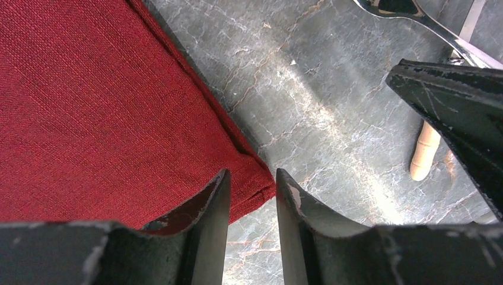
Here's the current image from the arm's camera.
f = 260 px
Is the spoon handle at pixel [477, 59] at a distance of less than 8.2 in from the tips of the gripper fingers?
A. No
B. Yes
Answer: B.
